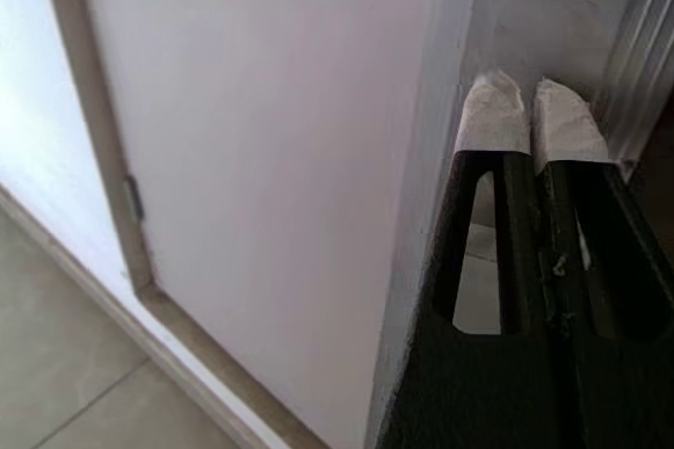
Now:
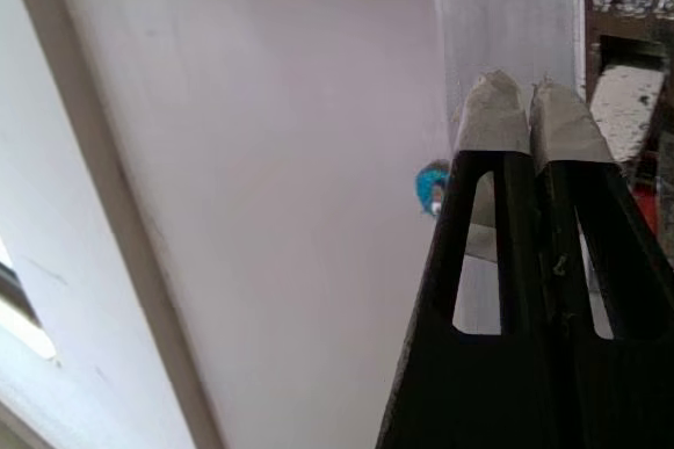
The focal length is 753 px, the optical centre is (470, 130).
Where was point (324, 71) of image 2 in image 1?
out of view
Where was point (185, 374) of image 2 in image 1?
[80, 37]
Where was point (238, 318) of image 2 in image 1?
out of view
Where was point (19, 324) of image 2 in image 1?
out of view
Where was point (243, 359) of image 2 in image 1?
[145, 21]
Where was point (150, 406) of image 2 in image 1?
[38, 70]
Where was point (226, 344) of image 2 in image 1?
[129, 1]
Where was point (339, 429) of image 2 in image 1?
[242, 112]
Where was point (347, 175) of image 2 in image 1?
out of view
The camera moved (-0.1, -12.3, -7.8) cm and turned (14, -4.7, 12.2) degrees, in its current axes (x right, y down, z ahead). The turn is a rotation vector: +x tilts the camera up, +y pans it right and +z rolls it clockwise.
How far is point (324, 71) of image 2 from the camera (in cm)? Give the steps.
Match in image 1: out of view, so can't triangulate
Depth by eye ≈ 54.2 cm
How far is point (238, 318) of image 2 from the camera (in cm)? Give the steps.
Match in image 1: out of view, so can't triangulate
Depth by eye ≈ 83.1 cm
